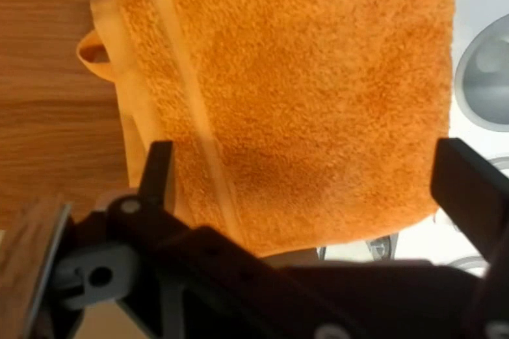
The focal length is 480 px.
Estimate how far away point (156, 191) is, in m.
0.12
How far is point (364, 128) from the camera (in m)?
0.27
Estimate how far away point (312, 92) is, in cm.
25.8
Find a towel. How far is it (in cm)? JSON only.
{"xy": [298, 78], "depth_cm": 25.2}
